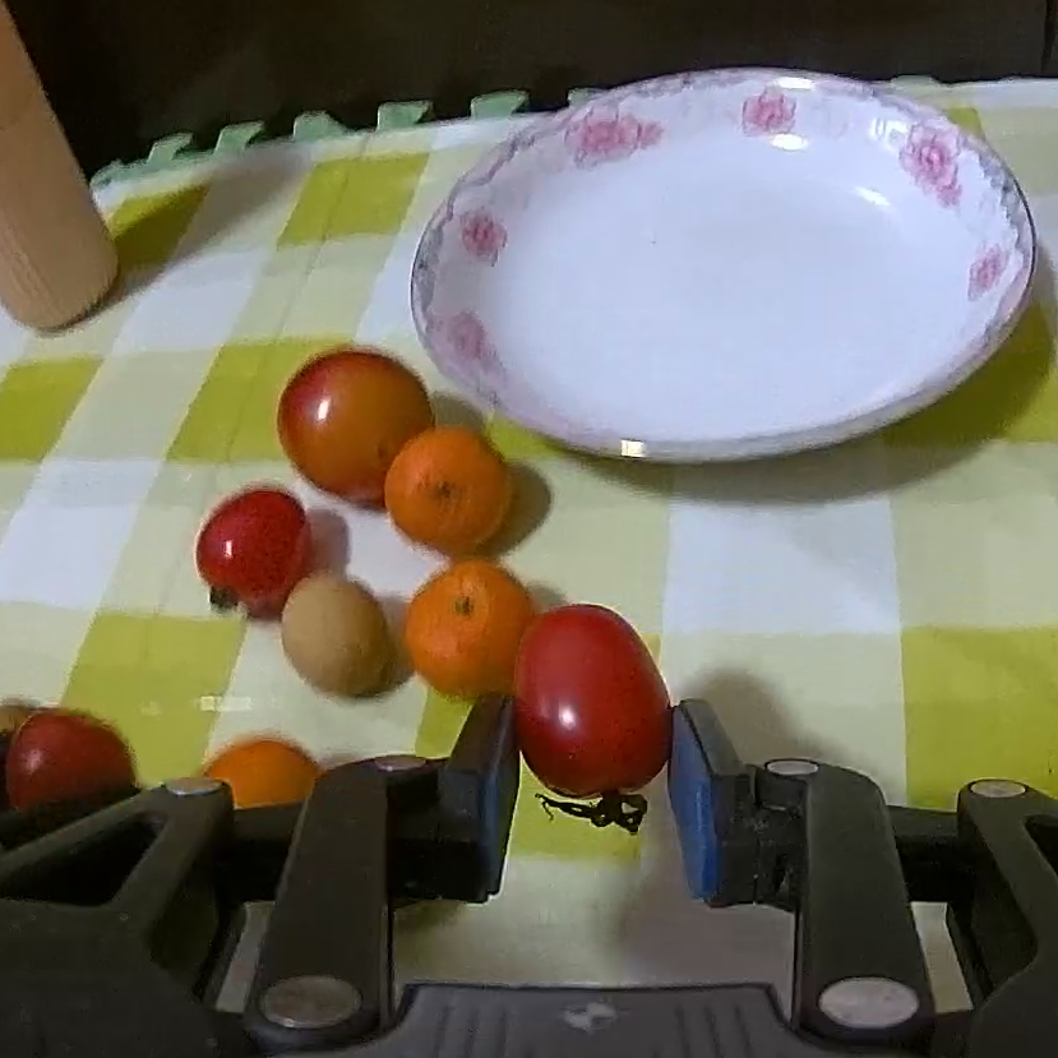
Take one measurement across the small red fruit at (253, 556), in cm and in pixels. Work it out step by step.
True size ≈ 3.5 cm
Opposite edges: (212, 600), (302, 505)
Size in the image = √((302 - 212)² + (600 - 505)²) = 131 px
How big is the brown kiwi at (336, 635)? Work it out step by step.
True size ≈ 2.9 cm
Opposite edges: (336, 576), (336, 694)
Size in the image = 694 - 576 = 118 px
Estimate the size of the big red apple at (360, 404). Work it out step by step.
True size ≈ 4.1 cm
Opposite edges: (308, 482), (392, 357)
Size in the image = √((392 - 308)² + (482 - 357)²) = 151 px
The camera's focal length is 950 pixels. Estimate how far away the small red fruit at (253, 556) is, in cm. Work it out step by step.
Depth = focal length · true size / size in the image = 950 · 3.5 / 131 = 25.4 cm
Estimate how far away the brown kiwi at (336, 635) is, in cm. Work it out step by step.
Depth = focal length · true size / size in the image = 950 · 2.9 / 118 = 23.3 cm
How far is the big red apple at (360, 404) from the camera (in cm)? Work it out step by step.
Depth = focal length · true size / size in the image = 950 · 4.1 / 151 = 25.8 cm
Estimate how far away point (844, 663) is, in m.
0.21
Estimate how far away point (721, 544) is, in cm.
23.8
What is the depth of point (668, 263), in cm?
30.0
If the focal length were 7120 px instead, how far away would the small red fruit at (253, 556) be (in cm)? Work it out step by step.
Depth = focal length · true size / size in the image = 7120 · 3.5 / 131 = 190.2 cm
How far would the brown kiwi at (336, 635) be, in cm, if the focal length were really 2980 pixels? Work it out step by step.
Depth = focal length · true size / size in the image = 2980 · 2.9 / 118 = 73.2 cm
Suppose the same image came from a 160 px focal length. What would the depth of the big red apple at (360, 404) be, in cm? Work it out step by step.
Depth = focal length · true size / size in the image = 160 · 4.1 / 151 = 4.3 cm
